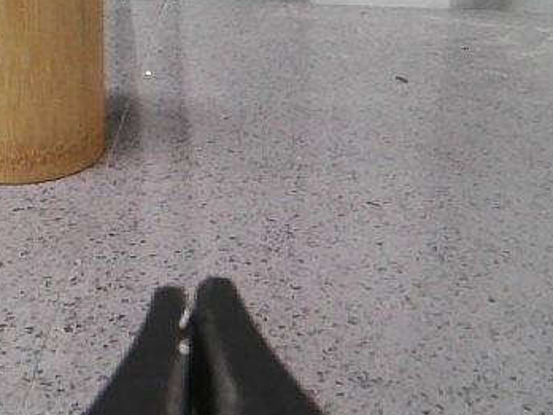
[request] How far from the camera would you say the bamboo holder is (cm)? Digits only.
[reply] 30
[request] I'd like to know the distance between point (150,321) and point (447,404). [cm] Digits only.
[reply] 17
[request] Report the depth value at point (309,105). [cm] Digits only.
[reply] 46
